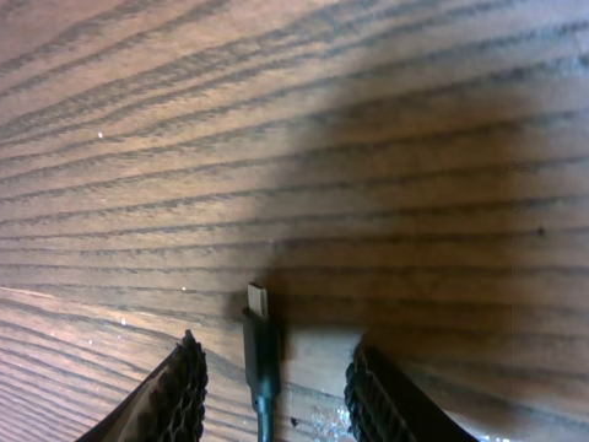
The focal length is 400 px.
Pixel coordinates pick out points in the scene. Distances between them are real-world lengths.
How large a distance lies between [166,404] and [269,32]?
7.9cm

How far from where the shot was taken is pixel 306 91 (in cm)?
9.0

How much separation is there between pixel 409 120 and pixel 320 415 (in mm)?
78

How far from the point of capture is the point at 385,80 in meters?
0.08

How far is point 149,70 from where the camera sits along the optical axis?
10.4 centimetres

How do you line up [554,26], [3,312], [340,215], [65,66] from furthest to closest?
1. [3,312]
2. [65,66]
3. [340,215]
4. [554,26]

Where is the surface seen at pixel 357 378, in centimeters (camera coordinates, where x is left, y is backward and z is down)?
(-1.5, -9.7, 3.8)

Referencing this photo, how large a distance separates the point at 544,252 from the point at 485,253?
0.035 feet

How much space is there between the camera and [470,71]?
3.03 inches

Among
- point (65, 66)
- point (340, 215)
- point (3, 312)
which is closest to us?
point (340, 215)

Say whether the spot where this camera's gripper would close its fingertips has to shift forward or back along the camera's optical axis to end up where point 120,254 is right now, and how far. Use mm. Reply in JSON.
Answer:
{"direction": "forward", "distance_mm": 26}

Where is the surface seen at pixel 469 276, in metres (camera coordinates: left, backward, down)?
(-0.037, -0.085, 0.012)

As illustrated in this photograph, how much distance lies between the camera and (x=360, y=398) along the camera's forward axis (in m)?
0.09

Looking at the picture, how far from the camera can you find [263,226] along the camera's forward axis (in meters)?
0.10

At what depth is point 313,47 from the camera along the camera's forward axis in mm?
87

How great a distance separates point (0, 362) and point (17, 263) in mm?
49

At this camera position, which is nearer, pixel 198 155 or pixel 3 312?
pixel 198 155

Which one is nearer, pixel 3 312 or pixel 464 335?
pixel 464 335

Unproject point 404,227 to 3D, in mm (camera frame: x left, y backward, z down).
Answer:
(-24, -88, 1)

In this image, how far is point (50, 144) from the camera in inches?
4.84

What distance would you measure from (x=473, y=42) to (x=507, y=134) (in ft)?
0.06

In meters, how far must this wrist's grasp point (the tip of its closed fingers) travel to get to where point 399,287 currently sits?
0.03

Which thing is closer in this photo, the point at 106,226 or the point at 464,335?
the point at 464,335

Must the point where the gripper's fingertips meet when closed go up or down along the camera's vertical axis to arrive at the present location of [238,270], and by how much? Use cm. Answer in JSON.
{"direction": "up", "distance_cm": 2.1}

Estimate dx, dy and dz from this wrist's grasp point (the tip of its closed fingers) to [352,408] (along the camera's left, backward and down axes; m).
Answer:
(-0.016, -0.005, 0.013)

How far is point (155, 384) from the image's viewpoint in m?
0.07

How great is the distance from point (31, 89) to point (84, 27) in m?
0.03
